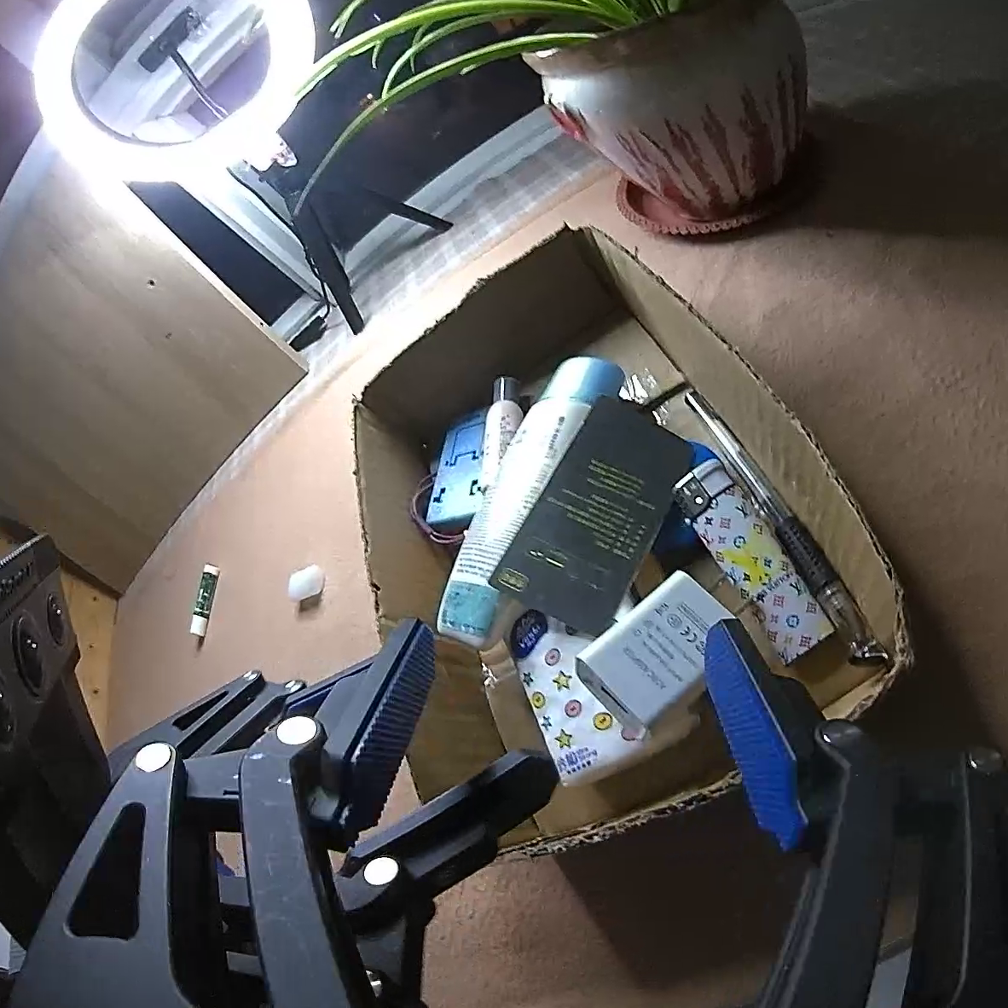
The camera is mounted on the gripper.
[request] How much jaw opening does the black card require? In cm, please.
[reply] 4.9
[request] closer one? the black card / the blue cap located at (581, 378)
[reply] black card
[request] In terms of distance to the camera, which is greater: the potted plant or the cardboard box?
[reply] cardboard box
